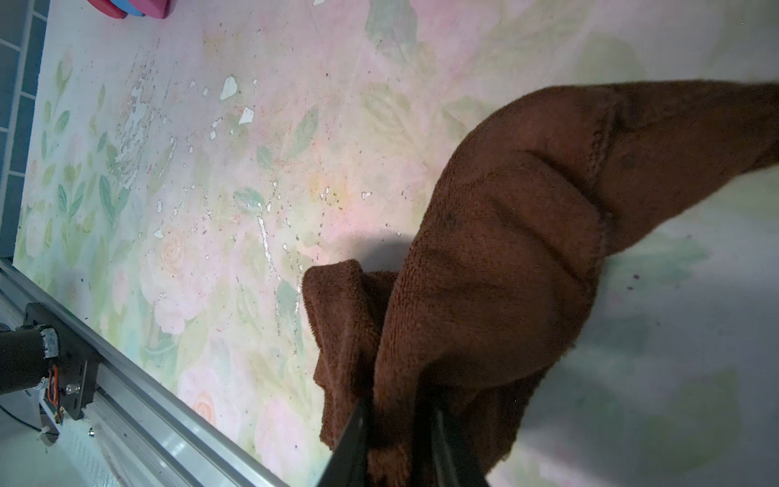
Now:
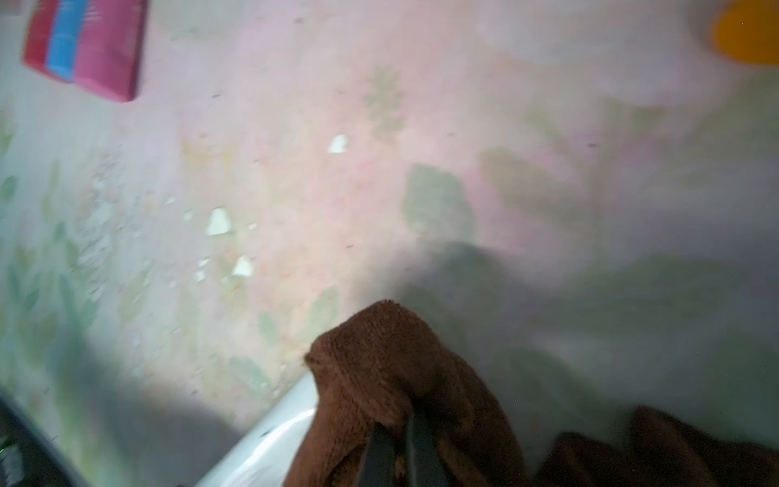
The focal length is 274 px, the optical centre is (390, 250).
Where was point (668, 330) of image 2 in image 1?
[552, 49]
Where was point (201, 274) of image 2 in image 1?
[214, 133]
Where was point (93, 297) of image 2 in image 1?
[126, 185]
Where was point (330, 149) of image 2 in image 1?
[315, 2]
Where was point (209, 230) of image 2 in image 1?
[222, 96]
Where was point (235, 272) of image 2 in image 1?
[240, 121]
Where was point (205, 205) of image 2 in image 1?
[219, 78]
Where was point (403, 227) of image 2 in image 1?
[367, 41]
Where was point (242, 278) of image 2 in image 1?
[246, 124]
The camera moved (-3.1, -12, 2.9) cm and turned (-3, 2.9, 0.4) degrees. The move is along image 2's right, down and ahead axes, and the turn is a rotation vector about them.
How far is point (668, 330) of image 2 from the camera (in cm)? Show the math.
In image 1: (552, 49)
Lens distortion: small, but non-square pixels can throw off triangulation
Depth by eye ~ 9.7 cm
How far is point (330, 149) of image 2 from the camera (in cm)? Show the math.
In image 1: (315, 2)
Lens distortion: small, but non-square pixels can throw off triangulation
Depth by eye ~ 15.3 cm
